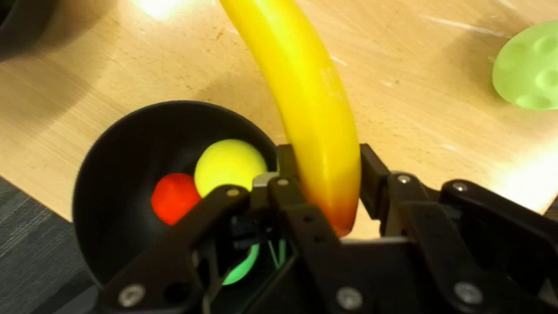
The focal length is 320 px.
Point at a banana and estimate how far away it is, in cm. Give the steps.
Position in the image: (311, 100)
Endpoints: (281, 118), (344, 90)
Span in pixels = sqrt((344 - 281)^2 + (118 - 90)^2) = 69 px
Physical span: about 3.3 cm
Distance = focal length * physical span / span in pixels = 320 * 3.3 / 69 = 15.3 cm
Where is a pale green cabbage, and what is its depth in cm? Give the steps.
Position in the image: (529, 69)
Endpoints: (524, 29), (524, 108)
Span in pixels = 108 - 29 = 79 px
Physical span: about 6.0 cm
Distance = focal length * physical span / span in pixels = 320 * 6.0 / 79 = 24.3 cm
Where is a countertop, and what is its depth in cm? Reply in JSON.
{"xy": [427, 109], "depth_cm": 28.4}
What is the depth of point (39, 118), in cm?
33.1
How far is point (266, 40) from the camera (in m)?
0.148
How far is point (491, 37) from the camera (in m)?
0.279
